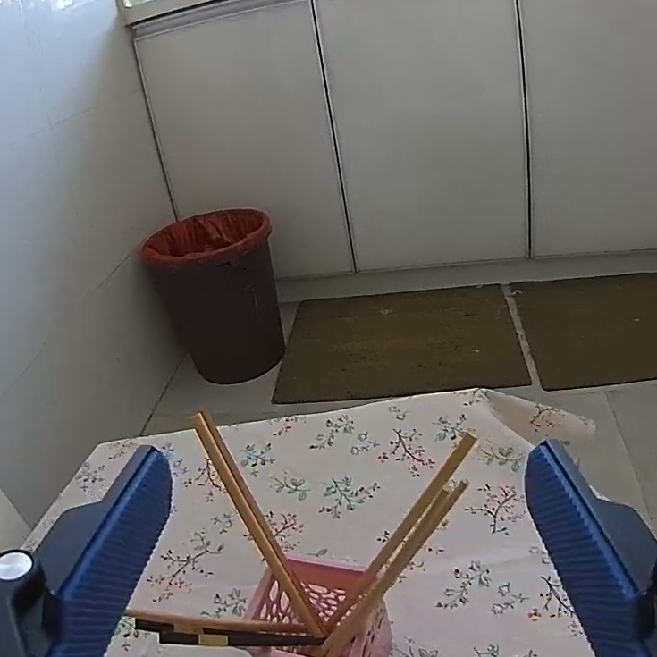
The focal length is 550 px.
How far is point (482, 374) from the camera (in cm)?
102.0
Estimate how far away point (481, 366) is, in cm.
103.7
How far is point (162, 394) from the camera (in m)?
1.11
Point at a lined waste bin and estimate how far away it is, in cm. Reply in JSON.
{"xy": [207, 263], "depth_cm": 95.2}
